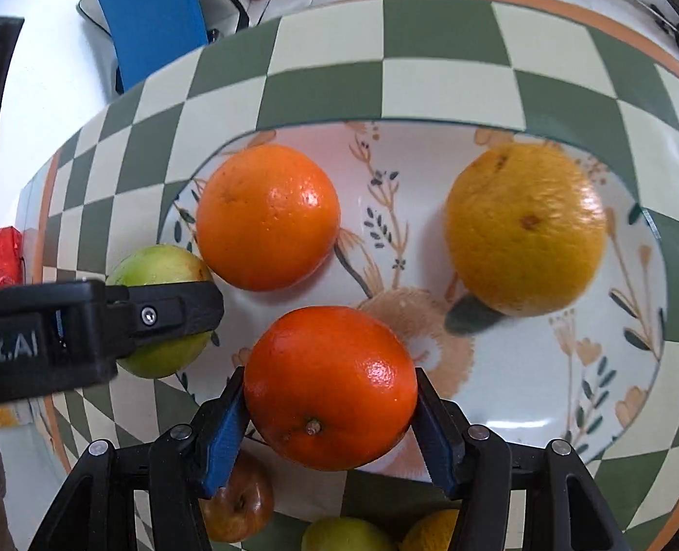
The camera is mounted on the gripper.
Between the surface at 144,414 and the surface at 364,462, the one more in the foreground is the surface at 364,462.
When the surface at 273,440 and the surface at 305,139 are compared by camera distance, the farther is the surface at 305,139.
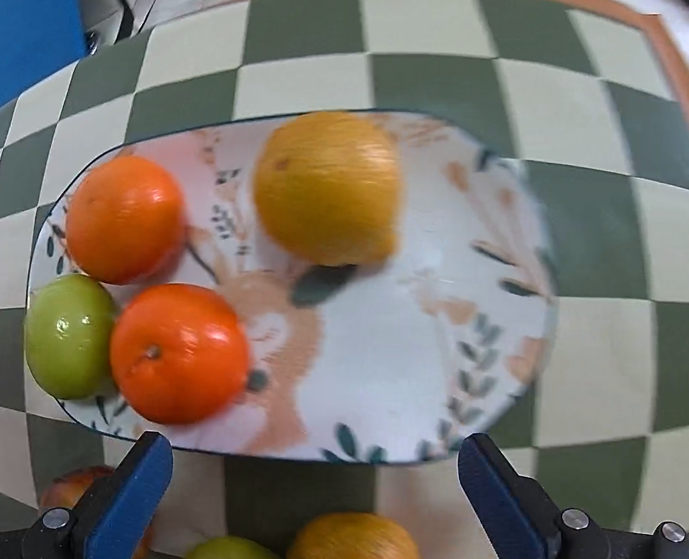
Between the surface at 181,253 and the surface at 154,353, the one more in the foreground is the surface at 154,353.
